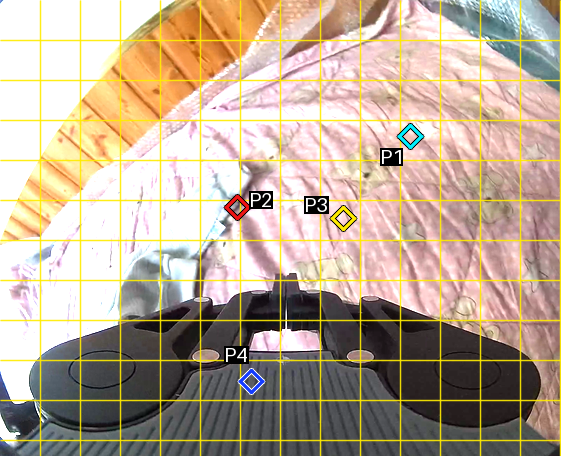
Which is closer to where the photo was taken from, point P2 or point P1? point P1
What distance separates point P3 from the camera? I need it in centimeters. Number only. 24.7
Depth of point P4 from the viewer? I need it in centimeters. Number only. 5.0
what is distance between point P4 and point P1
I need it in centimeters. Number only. 27.6
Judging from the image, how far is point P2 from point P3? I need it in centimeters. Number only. 14.1
